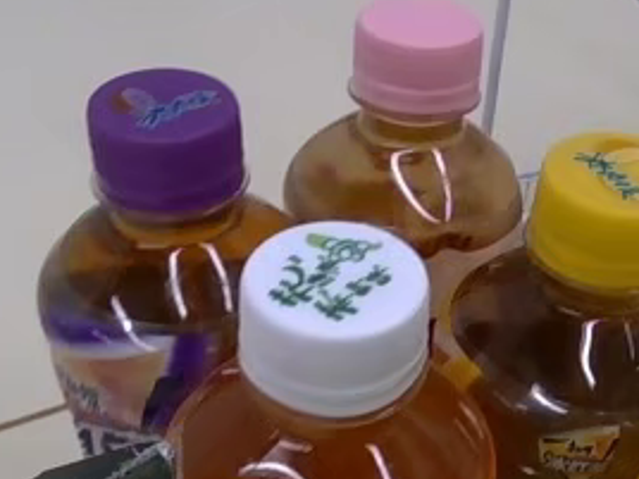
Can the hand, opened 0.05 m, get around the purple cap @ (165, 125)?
yes

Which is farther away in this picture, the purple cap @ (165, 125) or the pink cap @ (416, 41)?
the pink cap

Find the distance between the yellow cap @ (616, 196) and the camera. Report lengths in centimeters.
16.6 cm

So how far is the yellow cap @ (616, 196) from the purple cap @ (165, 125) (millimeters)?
84 mm

